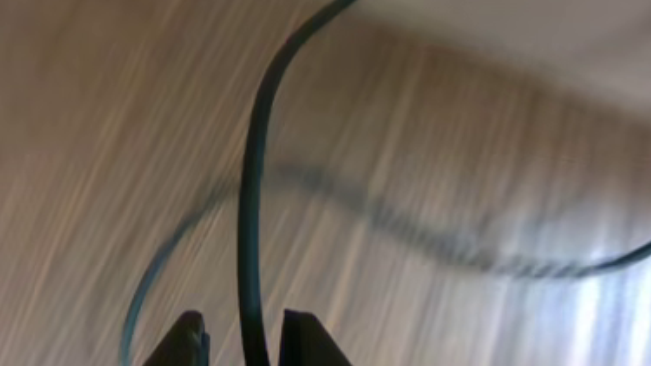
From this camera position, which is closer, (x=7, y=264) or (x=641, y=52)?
(x=7, y=264)

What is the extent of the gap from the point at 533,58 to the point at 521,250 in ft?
0.32

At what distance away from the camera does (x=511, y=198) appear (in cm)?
28.9

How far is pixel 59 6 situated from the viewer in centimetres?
26.3

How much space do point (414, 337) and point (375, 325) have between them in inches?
0.71

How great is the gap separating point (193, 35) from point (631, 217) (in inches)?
9.19

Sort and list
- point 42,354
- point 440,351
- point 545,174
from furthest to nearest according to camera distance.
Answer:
1. point 545,174
2. point 440,351
3. point 42,354

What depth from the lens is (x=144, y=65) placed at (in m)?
0.27

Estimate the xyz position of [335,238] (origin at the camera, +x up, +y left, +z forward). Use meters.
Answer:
(-0.025, -0.004, 0.269)

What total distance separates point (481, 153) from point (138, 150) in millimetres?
168

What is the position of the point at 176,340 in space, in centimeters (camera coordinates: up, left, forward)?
(-2.2, 2.1, 8.0)

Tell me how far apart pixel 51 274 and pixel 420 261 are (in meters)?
0.17

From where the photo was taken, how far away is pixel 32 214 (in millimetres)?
245

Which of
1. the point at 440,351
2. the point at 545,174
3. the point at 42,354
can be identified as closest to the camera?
the point at 42,354

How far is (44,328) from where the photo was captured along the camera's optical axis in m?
0.24

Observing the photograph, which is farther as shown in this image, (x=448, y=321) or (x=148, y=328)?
(x=448, y=321)

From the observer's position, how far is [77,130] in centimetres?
25.5

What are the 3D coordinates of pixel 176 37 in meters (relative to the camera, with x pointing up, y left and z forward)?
(0.073, 0.075, 0.271)

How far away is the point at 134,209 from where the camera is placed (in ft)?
0.83

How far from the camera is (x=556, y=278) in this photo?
28.5 centimetres

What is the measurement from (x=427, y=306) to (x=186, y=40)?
17.2 cm

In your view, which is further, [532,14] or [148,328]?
[532,14]

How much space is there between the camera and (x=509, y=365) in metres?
0.27
